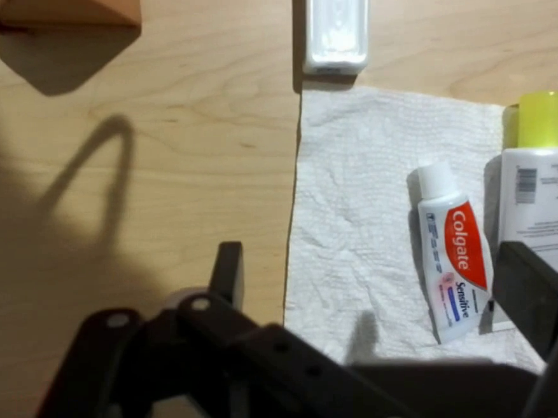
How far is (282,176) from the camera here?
25.3cm

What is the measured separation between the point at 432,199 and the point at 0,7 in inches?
8.52

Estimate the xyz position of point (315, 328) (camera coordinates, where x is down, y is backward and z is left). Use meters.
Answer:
(0.067, -0.259, -0.021)

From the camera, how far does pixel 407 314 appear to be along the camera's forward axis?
261 mm

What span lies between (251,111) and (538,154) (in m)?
0.148

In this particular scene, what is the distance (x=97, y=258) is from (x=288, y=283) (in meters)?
0.104

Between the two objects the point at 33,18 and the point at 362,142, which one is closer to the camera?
the point at 33,18

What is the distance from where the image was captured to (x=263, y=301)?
257 mm

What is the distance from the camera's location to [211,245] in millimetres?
253

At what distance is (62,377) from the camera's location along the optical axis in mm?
89

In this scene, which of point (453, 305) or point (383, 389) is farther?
point (453, 305)

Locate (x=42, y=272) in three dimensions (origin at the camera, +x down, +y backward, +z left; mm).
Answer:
(34, -249, 126)

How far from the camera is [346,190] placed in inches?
10.00

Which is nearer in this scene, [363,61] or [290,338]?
[290,338]

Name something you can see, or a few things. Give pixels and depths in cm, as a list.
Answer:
- Colgate tube [453,257]: 24.4 cm
- yellow cap [543,121]: 23.4 cm

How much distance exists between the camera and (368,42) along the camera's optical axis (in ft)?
0.818

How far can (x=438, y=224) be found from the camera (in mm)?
241

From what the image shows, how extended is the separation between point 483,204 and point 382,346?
3.85 inches
